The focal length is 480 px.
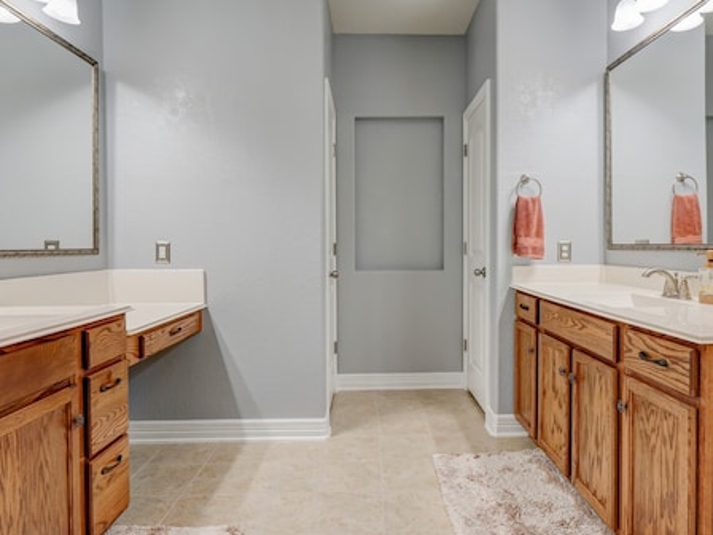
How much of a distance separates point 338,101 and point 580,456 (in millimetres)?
2721

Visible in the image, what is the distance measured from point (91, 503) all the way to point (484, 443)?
1.81m

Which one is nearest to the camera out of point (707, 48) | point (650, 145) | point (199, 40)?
point (707, 48)

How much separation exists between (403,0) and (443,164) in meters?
1.13

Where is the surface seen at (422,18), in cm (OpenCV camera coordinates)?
(45, -169, 316)

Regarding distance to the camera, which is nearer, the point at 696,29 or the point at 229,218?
the point at 696,29

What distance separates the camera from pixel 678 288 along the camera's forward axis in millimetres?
1876

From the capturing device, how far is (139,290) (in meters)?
2.62

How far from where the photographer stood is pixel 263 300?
8.65 ft

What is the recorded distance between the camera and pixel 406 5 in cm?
299

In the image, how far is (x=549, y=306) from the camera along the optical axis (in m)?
2.13

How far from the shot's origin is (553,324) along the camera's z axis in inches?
82.4

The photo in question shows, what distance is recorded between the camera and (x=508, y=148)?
2.57m

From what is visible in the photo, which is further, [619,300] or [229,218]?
[229,218]

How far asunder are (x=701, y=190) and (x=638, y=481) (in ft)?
3.98

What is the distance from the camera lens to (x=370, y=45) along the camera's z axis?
343cm

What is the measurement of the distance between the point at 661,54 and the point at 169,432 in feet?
10.3

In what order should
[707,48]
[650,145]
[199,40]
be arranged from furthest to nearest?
[199,40], [650,145], [707,48]

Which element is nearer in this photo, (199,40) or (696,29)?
(696,29)

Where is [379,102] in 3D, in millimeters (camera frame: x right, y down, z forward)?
(175, -1207, 3446)

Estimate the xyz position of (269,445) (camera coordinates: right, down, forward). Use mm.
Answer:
(-461, 953, 2614)

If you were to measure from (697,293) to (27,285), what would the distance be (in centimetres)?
269

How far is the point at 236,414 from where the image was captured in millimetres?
2667
